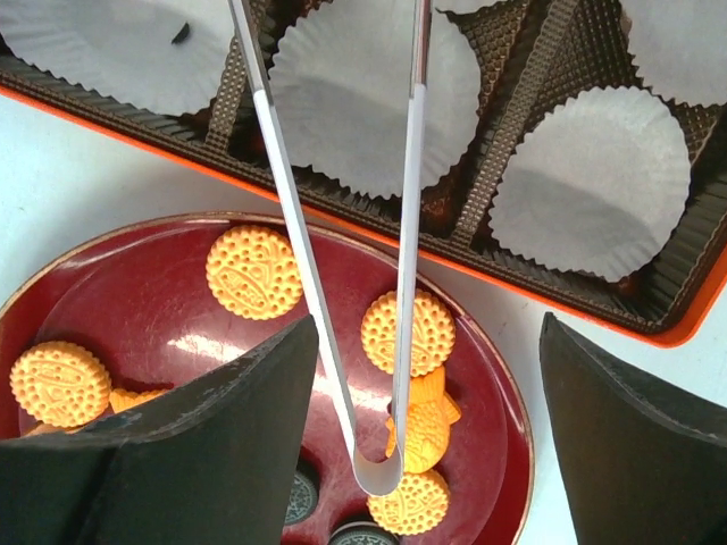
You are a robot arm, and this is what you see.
Question: How far is it, along the gripper's heading, from the fingertips to the red plate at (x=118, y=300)?
Answer: around 6.4 cm

Question: Is the red plate sitting left or right of the fingertips?
Answer: left

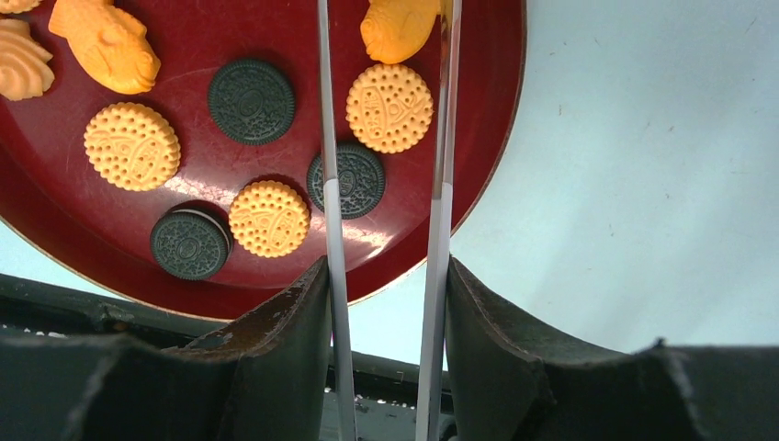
Question: How far is it, along the gripper's heading, from the fingertips to the red plate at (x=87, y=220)?
Answer: around 7.0 cm

Question: Is the red plate sitting left or right of the fingertips?
Answer: left

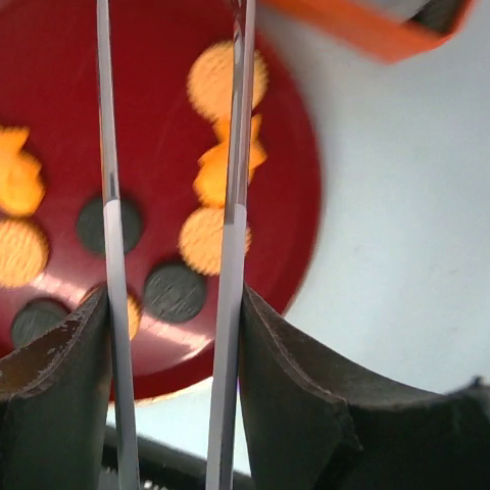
Question: How far is it, along the gripper's heading, from the fingertips to the red plate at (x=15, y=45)?
Answer: around 20.3 cm

Question: Is the orange box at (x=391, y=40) sitting left or right of the fingertips?
Answer: right

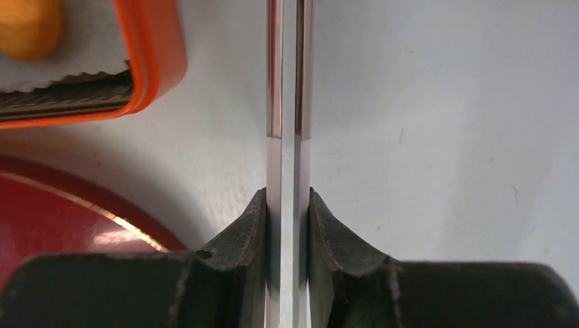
Question: How far is it, along the gripper's heading, from the fingertips to the orange tray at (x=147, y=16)?
Answer: around 1.2 cm

Question: Is the red plate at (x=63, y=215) sitting left or right of the fingertips?
Answer: left

